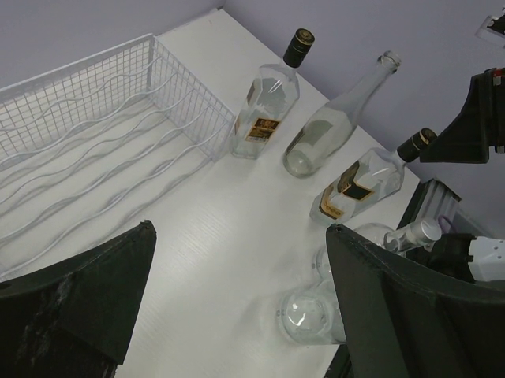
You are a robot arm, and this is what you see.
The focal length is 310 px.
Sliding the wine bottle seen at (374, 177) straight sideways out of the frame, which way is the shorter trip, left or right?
right

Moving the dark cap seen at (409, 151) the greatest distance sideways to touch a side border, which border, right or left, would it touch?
left

